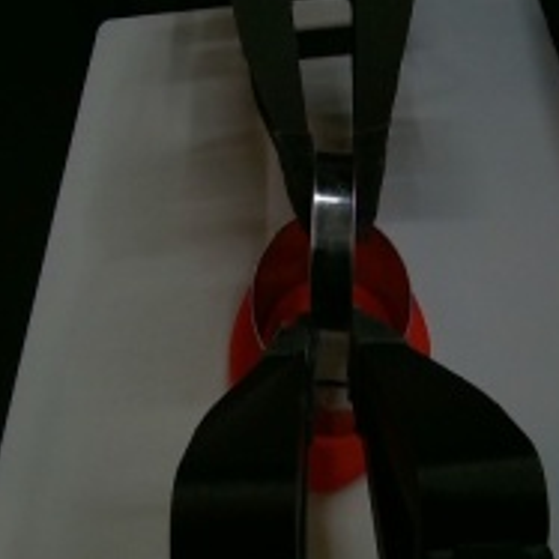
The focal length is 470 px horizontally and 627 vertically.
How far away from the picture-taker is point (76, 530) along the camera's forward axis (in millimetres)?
182

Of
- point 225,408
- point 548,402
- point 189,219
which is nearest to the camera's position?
point 225,408

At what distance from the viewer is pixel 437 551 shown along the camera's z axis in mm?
69

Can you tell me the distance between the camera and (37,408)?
8.04 inches

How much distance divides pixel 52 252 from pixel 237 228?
9.3 centimetres

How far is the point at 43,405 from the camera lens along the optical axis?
0.670 ft

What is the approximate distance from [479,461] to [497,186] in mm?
178

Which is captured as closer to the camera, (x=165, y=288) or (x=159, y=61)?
(x=165, y=288)

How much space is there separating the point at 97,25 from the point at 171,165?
4.43 inches

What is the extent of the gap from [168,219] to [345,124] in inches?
3.93

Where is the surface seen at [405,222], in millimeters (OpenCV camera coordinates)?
(60, -20, 220)

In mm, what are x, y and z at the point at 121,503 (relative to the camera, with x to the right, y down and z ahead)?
(-62, 65, 184)

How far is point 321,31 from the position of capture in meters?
0.280

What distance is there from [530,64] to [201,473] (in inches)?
10.21

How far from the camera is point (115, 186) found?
24.9cm

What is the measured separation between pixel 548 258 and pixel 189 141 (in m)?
0.184

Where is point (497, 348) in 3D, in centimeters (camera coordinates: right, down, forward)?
(9.1, 2.2, 19.1)

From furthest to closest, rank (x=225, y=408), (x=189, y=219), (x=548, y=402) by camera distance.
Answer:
(x=189, y=219), (x=548, y=402), (x=225, y=408)

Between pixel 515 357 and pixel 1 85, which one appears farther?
pixel 1 85

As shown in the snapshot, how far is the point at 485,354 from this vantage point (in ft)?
0.624

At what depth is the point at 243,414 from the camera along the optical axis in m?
0.088

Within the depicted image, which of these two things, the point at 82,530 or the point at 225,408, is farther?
the point at 82,530

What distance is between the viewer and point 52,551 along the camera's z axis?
0.180 metres
